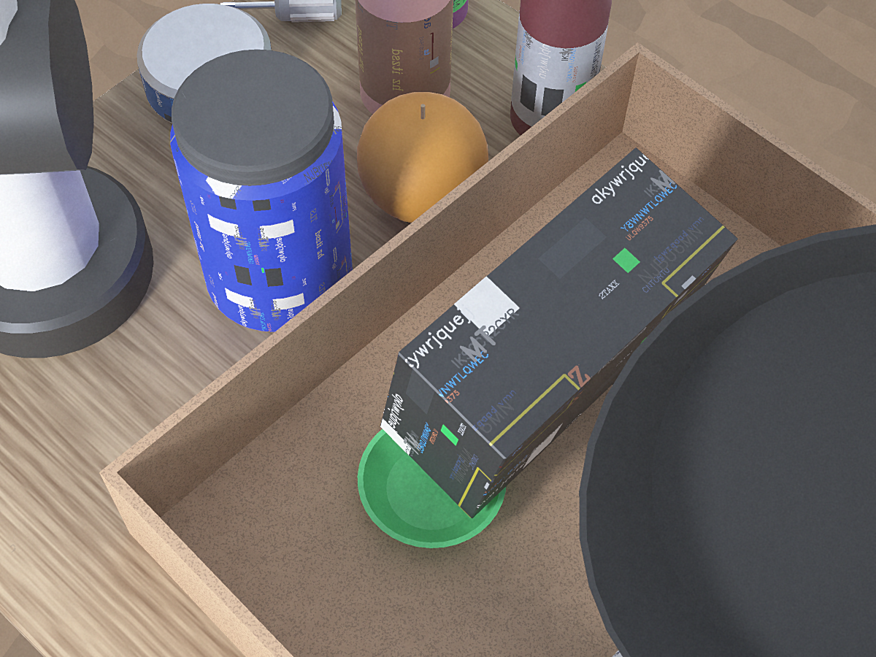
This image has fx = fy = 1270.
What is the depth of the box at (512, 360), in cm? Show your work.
True span ≈ 19.4 cm
Edge pixels: (411, 458), (687, 193)
Apparent span = √((687 - 411)² + (458 - 193)²) = 383 px
Distance = focal length × true span / apparent span = 1270 × 19.4 / 383 = 64.3 cm
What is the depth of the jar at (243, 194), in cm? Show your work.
True span ≈ 8.4 cm
Edge pixels: (187, 208), (344, 169)
Apparent span = √((344 - 187)² + (208 - 169)²) = 162 px
Distance = focal length × true span / apparent span = 1270 × 8.4 / 162 = 65.9 cm
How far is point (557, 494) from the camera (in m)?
0.680
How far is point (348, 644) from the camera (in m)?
0.636
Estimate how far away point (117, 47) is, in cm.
206.1
